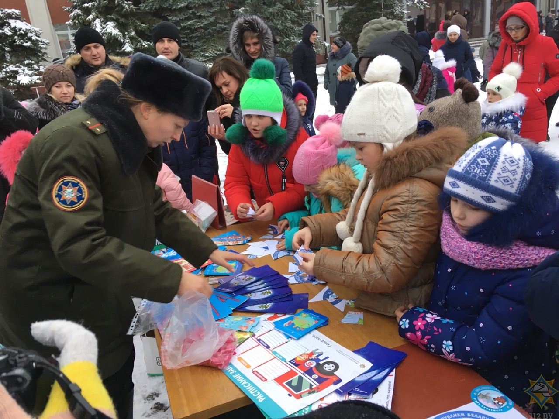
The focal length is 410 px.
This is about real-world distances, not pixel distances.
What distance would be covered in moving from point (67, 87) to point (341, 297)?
10.9 ft

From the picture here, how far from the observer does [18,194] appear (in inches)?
48.9

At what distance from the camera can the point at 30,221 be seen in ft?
4.04

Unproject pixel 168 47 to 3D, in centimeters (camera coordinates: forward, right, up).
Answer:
(396, -107, 156)

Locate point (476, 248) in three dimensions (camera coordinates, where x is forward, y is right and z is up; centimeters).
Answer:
(129, 62, -12)

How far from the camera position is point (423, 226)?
1.46m

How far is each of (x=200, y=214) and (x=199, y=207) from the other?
2.5 inches

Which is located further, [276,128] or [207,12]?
[207,12]

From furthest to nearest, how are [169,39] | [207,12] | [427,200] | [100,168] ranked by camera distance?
[207,12], [169,39], [427,200], [100,168]

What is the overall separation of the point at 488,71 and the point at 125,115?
22.5ft

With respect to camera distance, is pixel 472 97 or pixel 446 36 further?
pixel 446 36

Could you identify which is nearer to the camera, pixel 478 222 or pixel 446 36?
pixel 478 222

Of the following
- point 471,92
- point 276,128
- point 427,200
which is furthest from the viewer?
point 276,128

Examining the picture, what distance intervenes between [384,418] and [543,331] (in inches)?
37.3

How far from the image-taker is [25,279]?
1269mm

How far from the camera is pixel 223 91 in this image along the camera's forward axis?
139 inches

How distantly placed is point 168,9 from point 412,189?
12275mm

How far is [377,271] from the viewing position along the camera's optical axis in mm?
1481

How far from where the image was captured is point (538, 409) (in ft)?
4.66

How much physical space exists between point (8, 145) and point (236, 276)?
1.73 metres

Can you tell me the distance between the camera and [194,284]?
130cm

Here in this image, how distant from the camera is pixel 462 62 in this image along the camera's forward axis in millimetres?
7266

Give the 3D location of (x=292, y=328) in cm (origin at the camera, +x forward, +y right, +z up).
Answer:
(153, 5, -45)
